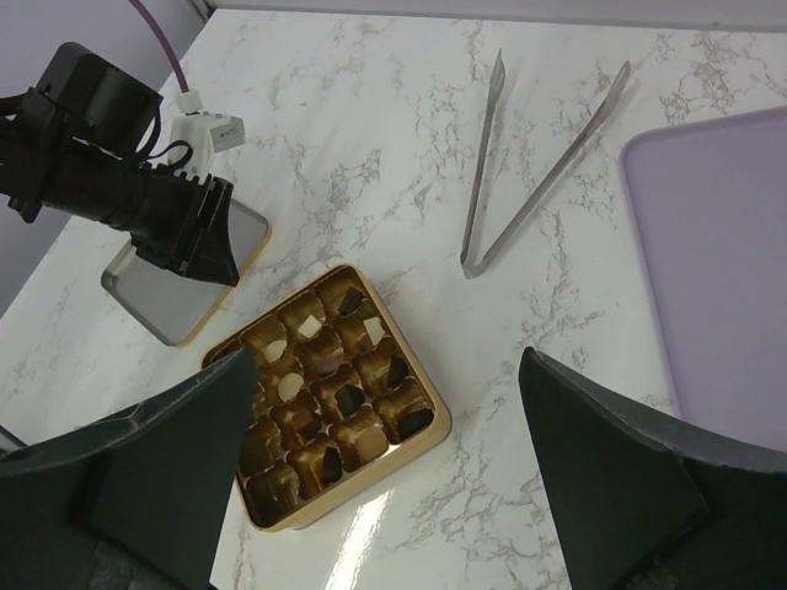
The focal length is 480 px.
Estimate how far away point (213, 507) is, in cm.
11.6
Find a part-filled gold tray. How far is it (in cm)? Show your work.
Position in the image: (348, 406)
Edges: (259, 319), (364, 487)
Apparent size = sqrt((364 - 259)**2 + (487 - 319)**2) = 198 px
Physical size ~ 18.5 cm
Distance from the camera = focal length * physical size / apparent size = 480 * 18.5 / 198 = 44.8 cm
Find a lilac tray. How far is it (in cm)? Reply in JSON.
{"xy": [706, 183], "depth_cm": 43.6}
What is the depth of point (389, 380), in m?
0.430
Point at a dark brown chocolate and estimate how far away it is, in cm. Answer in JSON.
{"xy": [413, 423], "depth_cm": 40.2}
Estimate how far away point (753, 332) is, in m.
0.377
